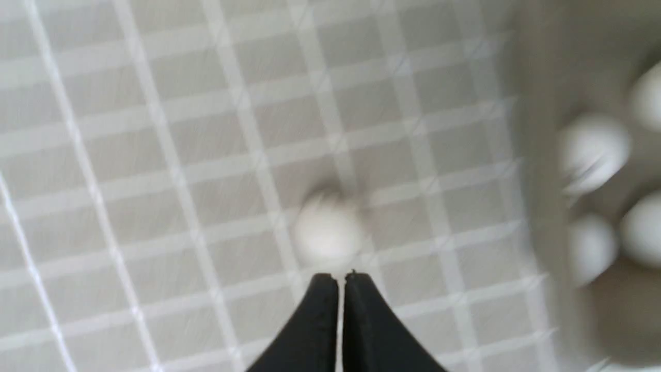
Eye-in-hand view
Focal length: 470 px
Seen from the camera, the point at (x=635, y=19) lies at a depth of 0.285 m.
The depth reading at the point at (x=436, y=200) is 0.286 m.
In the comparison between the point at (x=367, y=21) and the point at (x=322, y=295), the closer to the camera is the point at (x=322, y=295).
